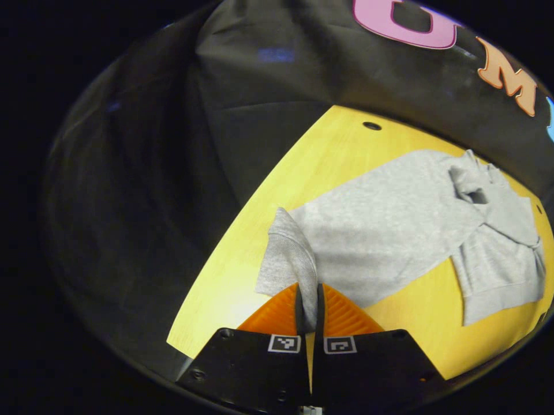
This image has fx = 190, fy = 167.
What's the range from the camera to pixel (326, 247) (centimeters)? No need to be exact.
20 centimeters
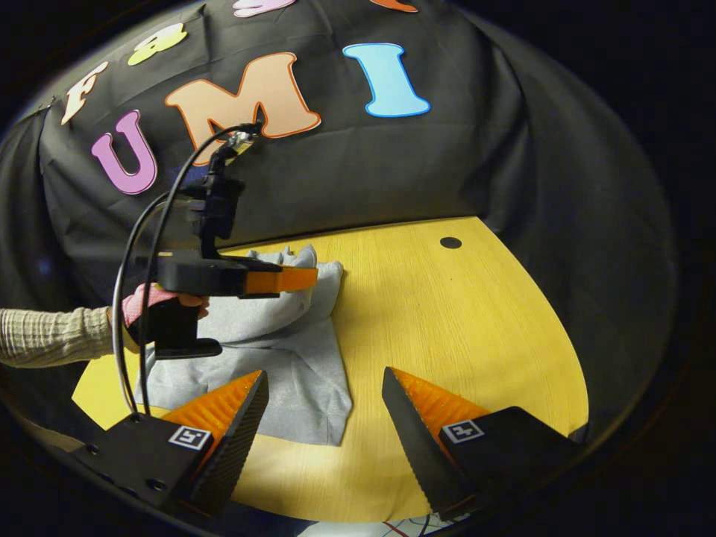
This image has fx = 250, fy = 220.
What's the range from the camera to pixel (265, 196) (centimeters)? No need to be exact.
60 centimeters
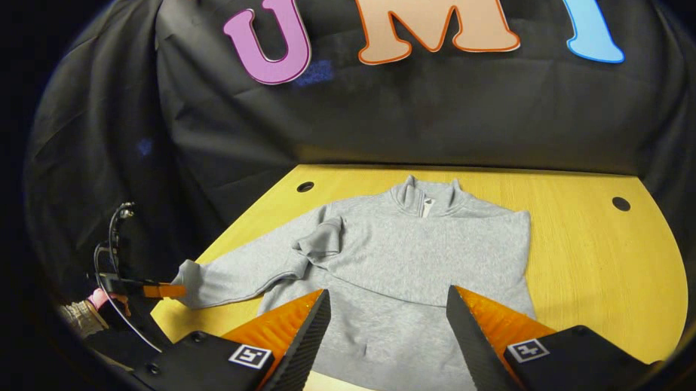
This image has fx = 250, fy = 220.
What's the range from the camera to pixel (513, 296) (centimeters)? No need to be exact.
25 centimeters
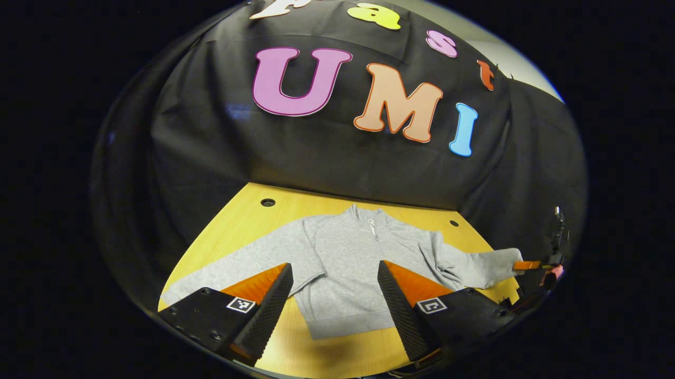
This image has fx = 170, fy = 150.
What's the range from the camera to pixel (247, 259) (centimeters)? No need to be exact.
33 centimeters
